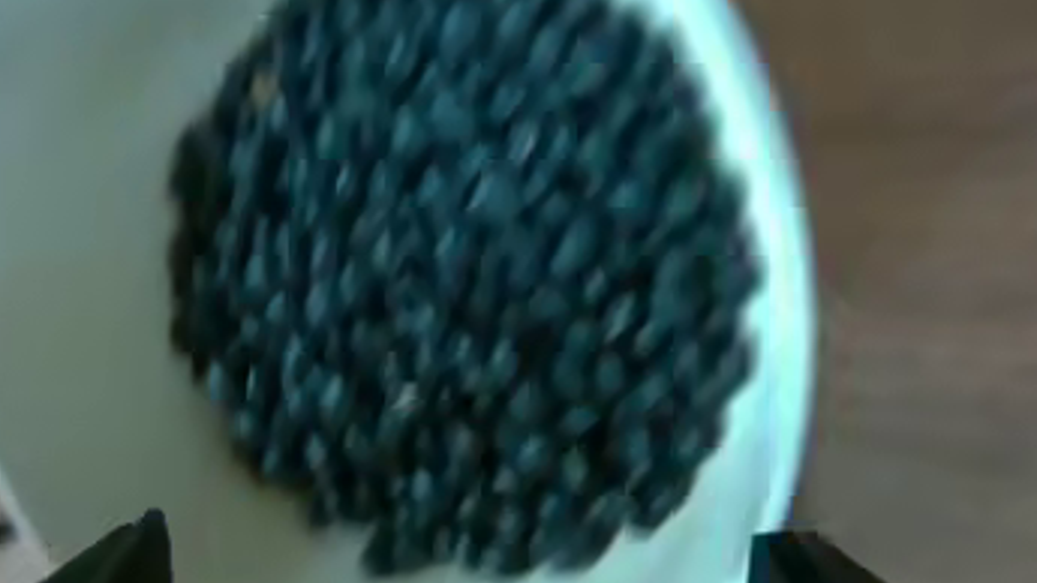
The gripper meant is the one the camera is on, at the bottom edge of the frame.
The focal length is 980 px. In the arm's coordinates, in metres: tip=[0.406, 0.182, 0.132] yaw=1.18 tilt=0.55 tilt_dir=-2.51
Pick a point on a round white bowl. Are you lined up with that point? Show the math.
Round white bowl: pixel (91, 100)
Where the gripper would land: (707, 348)
Error right in the image ≈ -0.137 m
Error up in the image ≈ 0.041 m
Image right, in the arm's axes = (cos(yaw), sin(yaw)) = (cos(1.18), sin(1.18)) = (0.381, 0.925)
Image up, in the arm's axes = (-sin(yaw), cos(yaw)) = (-0.925, 0.381)
Move = error right · image right + error up · image up = -0.137 · (0.381, 0.925) + 0.041 · (-0.925, 0.381) = (-0.090, -0.111) m
New position = tip + move = (0.406, 0.182) + (-0.090, -0.111) = (0.316, 0.071) m
Distance to move = √((-0.090)² + (-0.111)²) = 0.143 m
Lined up (within 0.02 m)? 0.143 ≥ 0.02, so no
